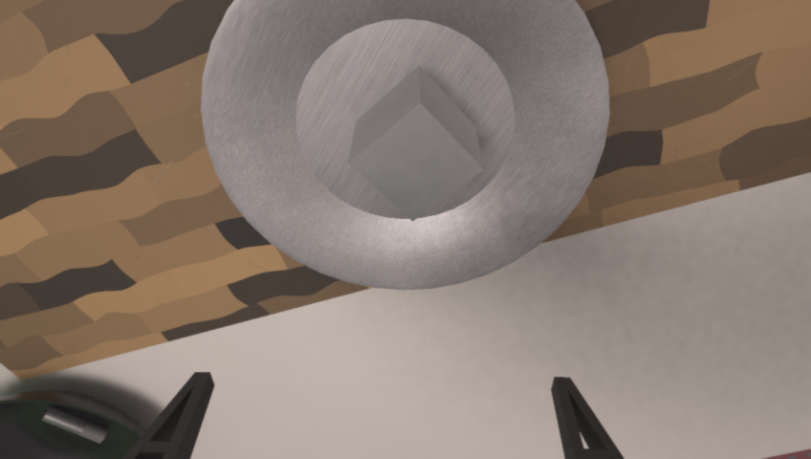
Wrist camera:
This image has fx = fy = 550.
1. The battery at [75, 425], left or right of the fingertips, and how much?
Left: 24.0 centimeters
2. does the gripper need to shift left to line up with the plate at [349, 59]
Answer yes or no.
Yes
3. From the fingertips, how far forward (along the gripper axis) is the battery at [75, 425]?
14.2 centimeters
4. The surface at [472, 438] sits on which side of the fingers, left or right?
Right
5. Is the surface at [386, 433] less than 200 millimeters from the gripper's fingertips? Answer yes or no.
No
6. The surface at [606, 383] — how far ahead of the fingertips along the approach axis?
16.2 centimeters
